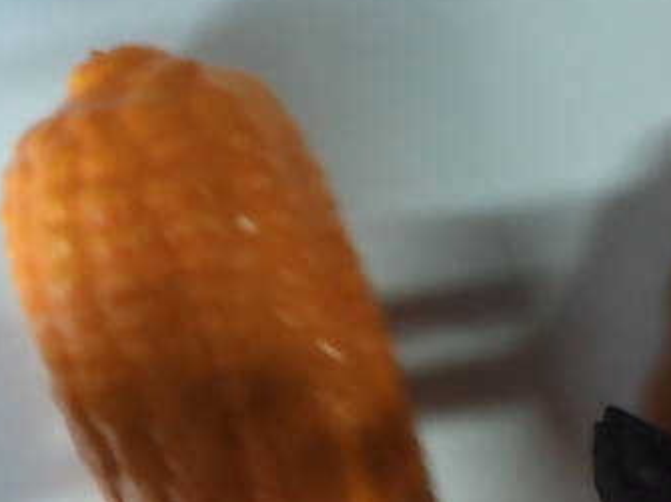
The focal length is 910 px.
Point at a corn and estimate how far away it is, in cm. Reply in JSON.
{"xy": [239, 419], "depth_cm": 11.0}
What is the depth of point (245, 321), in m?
0.111
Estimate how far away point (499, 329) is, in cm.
17.4
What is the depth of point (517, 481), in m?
0.174
